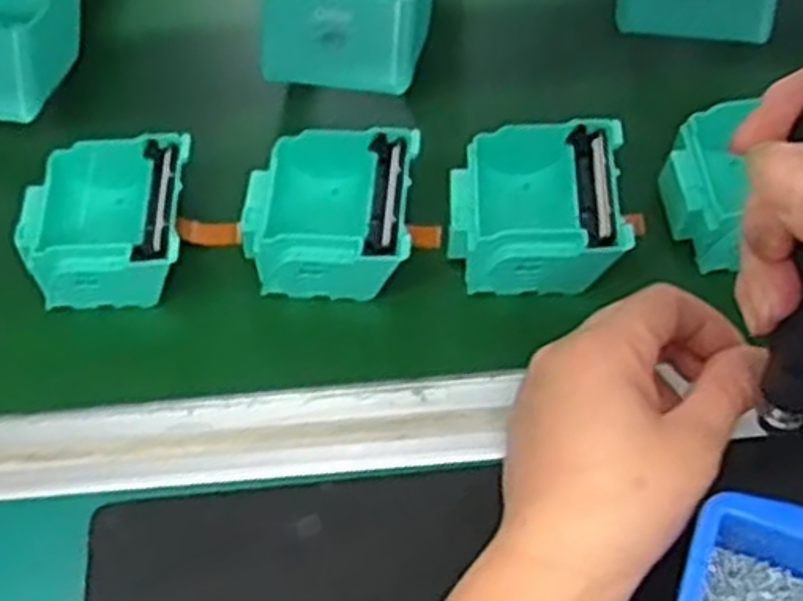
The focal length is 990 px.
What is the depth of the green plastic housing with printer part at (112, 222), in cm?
47.3
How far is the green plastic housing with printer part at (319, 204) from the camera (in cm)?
47.1
